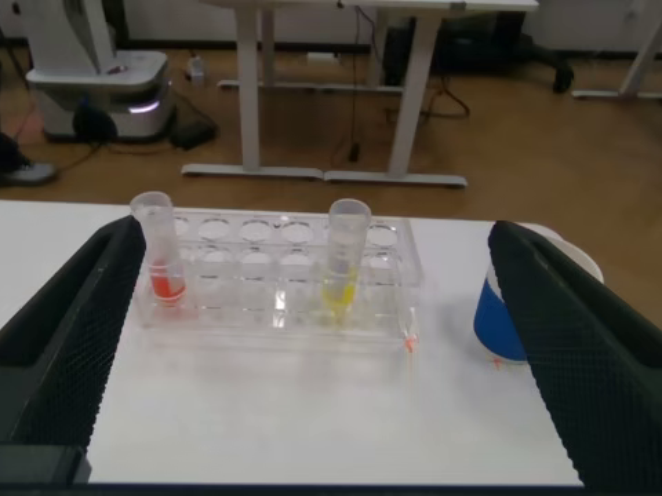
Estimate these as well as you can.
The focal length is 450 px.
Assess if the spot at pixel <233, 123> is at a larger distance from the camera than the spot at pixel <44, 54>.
Yes.
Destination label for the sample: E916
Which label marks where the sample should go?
E916
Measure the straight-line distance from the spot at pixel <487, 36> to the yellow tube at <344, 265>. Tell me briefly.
The distance is about 10.2 feet.
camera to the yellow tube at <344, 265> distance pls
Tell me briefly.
1.1 feet or so.
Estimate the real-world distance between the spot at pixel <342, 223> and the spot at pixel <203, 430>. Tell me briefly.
0.6 feet
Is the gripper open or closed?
Open
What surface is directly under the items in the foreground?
A white tabletop
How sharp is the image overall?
Slightly blurry
